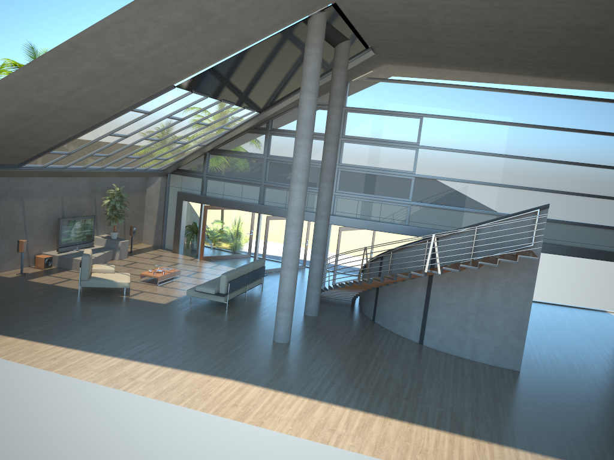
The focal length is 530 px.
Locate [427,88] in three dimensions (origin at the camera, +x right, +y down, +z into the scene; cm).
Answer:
(371, -435, 1632)

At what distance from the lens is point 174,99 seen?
12425 mm

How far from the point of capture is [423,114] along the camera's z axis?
1636cm

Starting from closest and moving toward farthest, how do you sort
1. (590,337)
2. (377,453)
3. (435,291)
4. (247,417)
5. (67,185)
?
(377,453) < (247,417) < (435,291) < (590,337) < (67,185)

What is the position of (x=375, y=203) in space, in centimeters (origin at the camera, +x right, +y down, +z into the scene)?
(220, -84, 1703)

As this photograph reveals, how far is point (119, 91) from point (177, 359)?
5.53 m

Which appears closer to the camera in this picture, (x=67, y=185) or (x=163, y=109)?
(x=163, y=109)

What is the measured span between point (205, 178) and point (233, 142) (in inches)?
67.4

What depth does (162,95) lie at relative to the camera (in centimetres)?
1189

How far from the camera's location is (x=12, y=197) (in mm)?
14473

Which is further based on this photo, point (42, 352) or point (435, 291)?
point (435, 291)

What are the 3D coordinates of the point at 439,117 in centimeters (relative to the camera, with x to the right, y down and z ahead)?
(406, -346, 1627)

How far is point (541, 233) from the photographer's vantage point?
11.0 m

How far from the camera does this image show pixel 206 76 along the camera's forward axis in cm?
1172

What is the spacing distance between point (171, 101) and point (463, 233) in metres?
7.37

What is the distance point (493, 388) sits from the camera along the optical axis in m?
10.3

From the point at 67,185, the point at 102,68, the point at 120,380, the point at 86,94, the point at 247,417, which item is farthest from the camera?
the point at 67,185

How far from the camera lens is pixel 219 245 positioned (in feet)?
63.4

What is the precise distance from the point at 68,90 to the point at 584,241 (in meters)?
14.6

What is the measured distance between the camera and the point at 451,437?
27.0ft

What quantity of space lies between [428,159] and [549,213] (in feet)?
13.2

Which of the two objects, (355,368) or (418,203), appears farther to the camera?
(418,203)

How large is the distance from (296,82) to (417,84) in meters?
4.09
